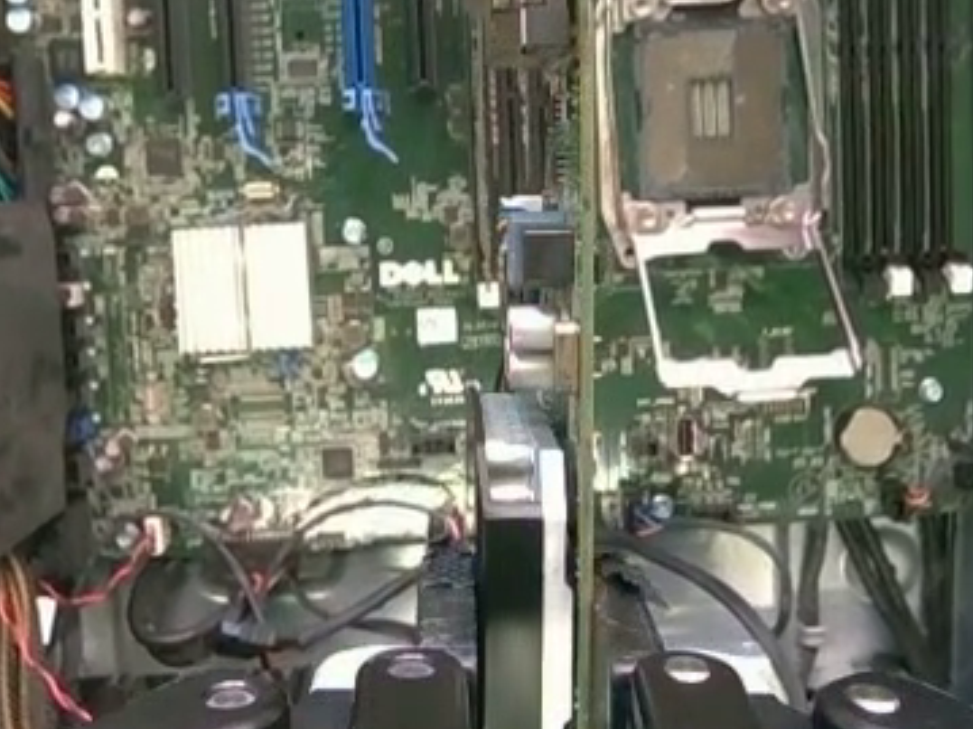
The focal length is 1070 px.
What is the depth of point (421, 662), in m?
0.11
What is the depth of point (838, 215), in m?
0.36
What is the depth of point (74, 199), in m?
0.35
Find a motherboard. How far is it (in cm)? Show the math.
Position in the image: (266, 277)
Edges: (47, 92), (970, 52)
Span in the image = √((970 - 47)² + (92 - 52)²) = 924 px
Real span ≈ 30.6 cm
Depth = focal length × real span / span in the image = 1070 × 30.6 / 924 = 35.4 cm
